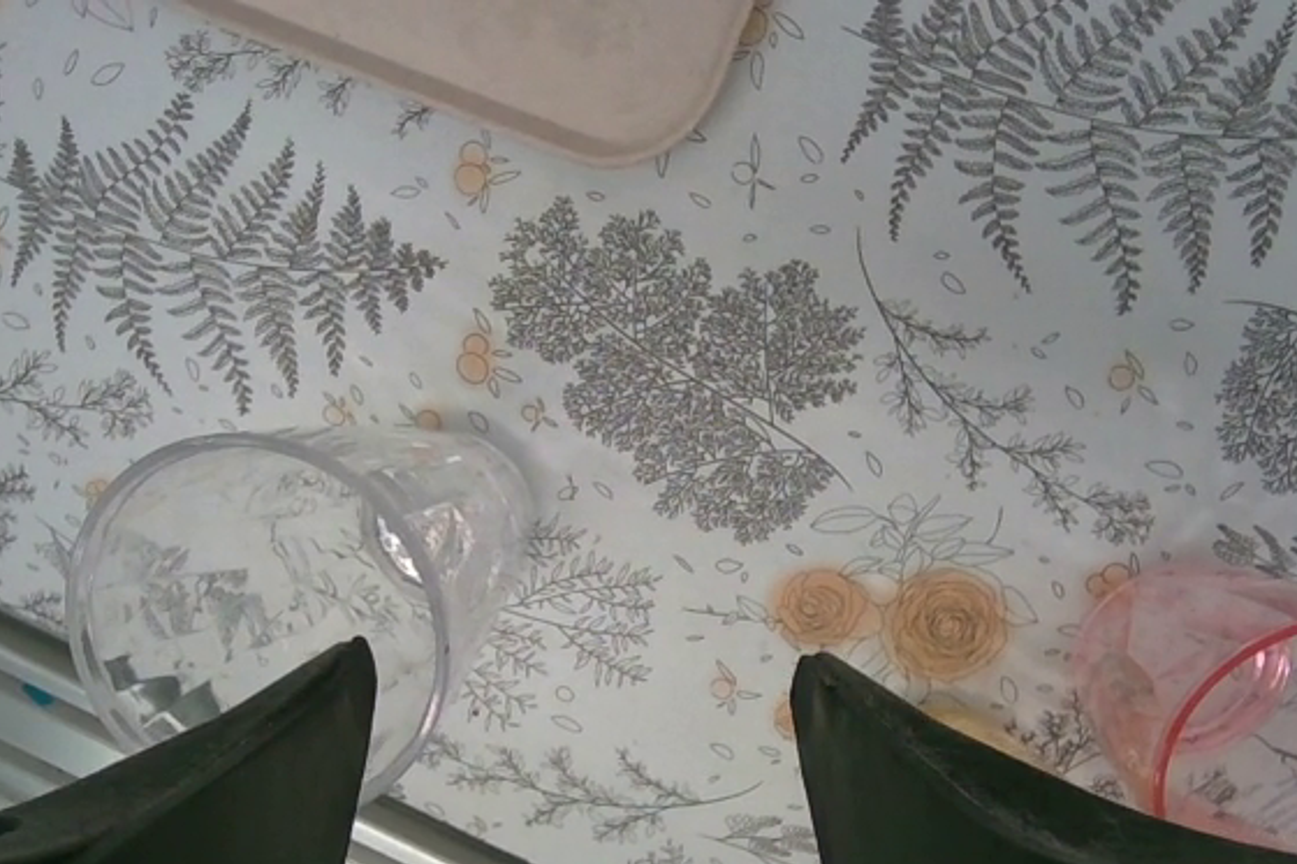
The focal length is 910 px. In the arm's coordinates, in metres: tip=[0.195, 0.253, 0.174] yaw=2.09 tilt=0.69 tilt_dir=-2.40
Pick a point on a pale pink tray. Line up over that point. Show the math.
Pale pink tray: pixel (601, 82)
Going straight down, the gripper lands at: (672, 515)
Gap right in the picture ≈ -0.025 m
Gap up in the picture ≈ 0.134 m
Picture right, in the arm's axes = (cos(yaw), sin(yaw)) = (cos(2.09), sin(2.09)) = (-0.496, 0.868)
Picture up, in the arm's axes = (-sin(yaw), cos(yaw)) = (-0.868, -0.496)
Move = gap right × picture right + gap up × picture up = -0.025 × (-0.496, 0.868) + 0.134 × (-0.868, -0.496) = (-0.104, -0.088) m
Target = tip + move = (0.195, 0.253) + (-0.104, -0.088) = (0.091, 0.165) m
Distance to move = √((-0.104)² + (-0.088)²) = 0.136 m
Lined up before moving (within 0.02 m)? 0.136 ≥ 0.02, so no
